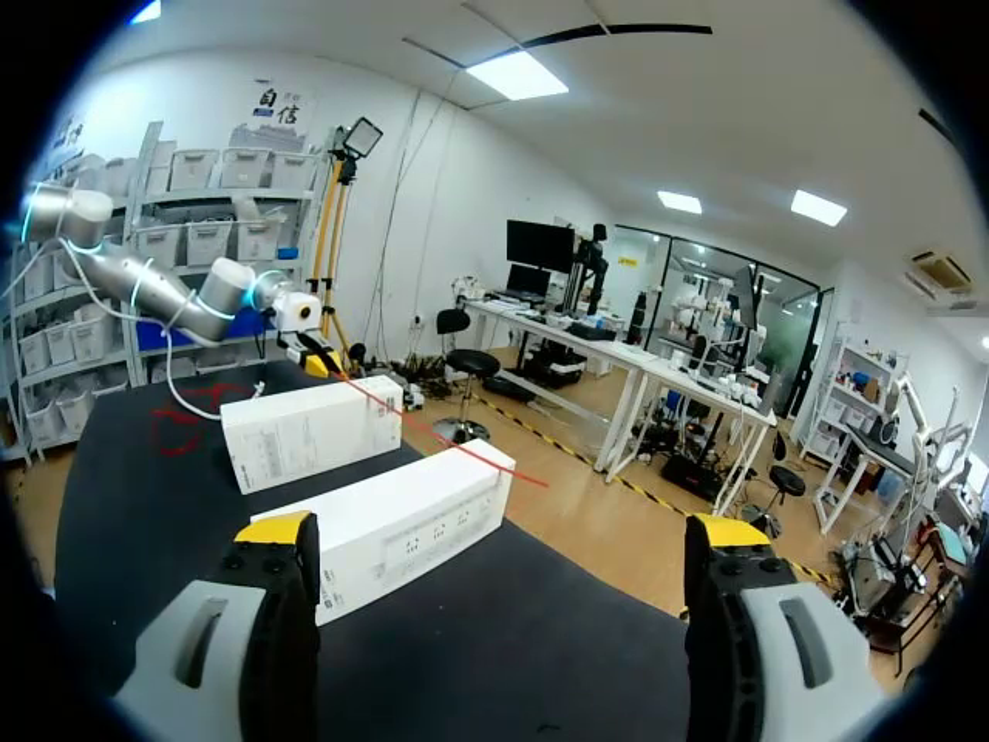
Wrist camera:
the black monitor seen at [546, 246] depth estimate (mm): 2325
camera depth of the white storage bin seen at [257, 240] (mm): 1243
